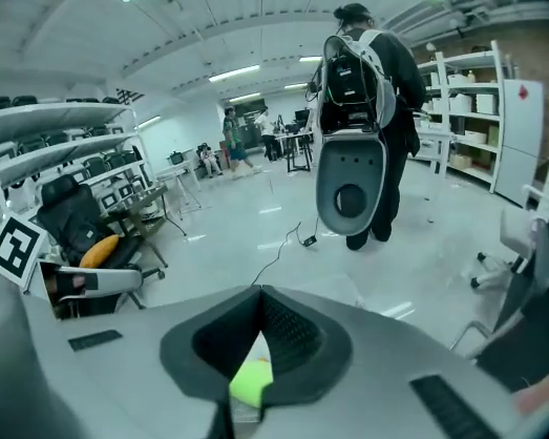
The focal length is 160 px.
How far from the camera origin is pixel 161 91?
2.81m

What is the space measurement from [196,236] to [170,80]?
4004 millimetres

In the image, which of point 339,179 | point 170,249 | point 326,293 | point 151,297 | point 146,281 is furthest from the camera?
point 170,249

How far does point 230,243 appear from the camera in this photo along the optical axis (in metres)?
1.49

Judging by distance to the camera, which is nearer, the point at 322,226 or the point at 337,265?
the point at 337,265

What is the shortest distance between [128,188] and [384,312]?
2.88 meters

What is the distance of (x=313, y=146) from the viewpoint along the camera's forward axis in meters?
2.80

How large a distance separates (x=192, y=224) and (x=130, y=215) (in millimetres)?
1044

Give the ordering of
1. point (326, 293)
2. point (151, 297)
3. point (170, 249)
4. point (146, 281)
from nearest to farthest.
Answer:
point (326, 293), point (151, 297), point (146, 281), point (170, 249)

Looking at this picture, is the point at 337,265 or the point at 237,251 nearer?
the point at 337,265

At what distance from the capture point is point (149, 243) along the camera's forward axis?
46.45 inches

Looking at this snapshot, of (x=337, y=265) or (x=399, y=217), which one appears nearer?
(x=337, y=265)

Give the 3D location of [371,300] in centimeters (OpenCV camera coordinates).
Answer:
(54.6, 46.3, 77.8)

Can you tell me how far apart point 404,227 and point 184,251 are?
2119 millimetres

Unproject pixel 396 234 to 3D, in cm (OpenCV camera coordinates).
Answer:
(101.0, 13.7, 114.7)

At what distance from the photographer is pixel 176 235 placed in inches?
70.84

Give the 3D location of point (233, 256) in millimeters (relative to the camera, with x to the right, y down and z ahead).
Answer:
(-349, 323, 1319)

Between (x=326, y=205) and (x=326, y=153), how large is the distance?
0.26m

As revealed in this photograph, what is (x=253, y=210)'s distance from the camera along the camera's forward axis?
201.9cm

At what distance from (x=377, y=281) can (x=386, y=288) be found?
7.0cm

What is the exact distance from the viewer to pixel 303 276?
1.03m

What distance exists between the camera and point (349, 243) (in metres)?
1.14

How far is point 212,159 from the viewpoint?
4407 millimetres
